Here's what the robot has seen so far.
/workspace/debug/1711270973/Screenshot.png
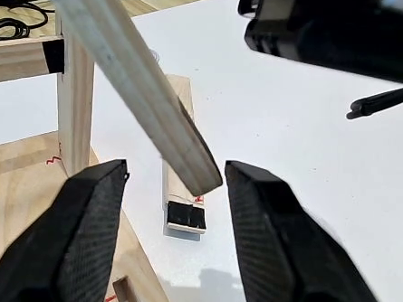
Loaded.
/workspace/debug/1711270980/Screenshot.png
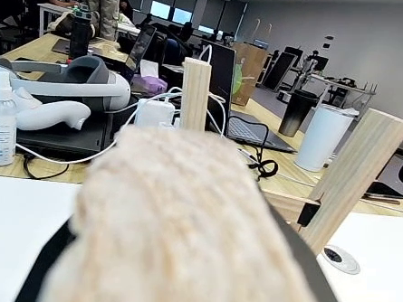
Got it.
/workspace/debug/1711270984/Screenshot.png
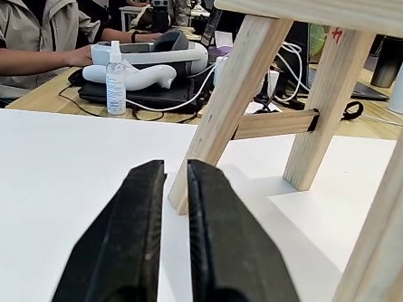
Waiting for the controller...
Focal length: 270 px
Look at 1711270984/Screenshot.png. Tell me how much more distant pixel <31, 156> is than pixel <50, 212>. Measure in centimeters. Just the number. 8.8
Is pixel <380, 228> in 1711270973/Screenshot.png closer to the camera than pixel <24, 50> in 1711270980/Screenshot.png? yep
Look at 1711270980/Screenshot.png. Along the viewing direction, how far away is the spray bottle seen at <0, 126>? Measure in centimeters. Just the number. 35.9
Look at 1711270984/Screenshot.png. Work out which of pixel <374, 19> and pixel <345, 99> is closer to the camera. pixel <374, 19>
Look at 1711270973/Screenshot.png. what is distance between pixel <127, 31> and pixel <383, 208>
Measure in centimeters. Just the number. 34.6
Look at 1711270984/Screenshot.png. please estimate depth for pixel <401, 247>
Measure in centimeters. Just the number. 12.8
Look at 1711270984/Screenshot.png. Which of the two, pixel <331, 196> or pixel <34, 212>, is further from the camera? pixel <331, 196>
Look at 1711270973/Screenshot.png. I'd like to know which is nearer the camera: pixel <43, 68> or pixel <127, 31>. pixel <127, 31>
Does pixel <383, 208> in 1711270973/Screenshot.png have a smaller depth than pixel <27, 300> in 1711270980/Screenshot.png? nope
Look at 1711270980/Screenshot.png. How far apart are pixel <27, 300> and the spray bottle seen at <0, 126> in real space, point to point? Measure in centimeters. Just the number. 39.7
